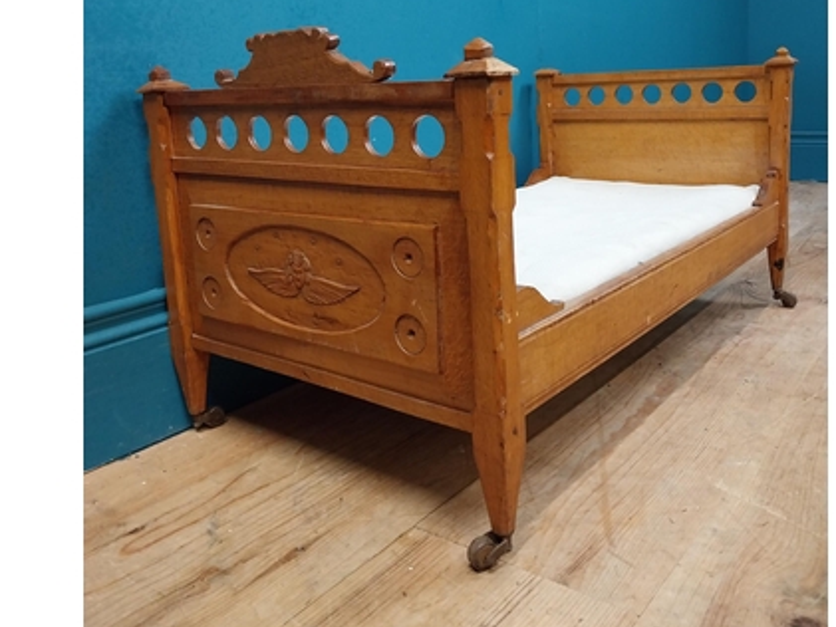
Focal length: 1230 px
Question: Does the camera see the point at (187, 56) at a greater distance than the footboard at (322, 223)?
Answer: Yes

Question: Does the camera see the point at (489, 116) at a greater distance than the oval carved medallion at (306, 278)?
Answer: No

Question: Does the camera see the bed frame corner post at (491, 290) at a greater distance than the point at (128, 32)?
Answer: No

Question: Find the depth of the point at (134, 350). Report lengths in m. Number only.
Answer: 1.607

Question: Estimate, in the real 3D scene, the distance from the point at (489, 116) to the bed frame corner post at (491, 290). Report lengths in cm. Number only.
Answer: 18.2

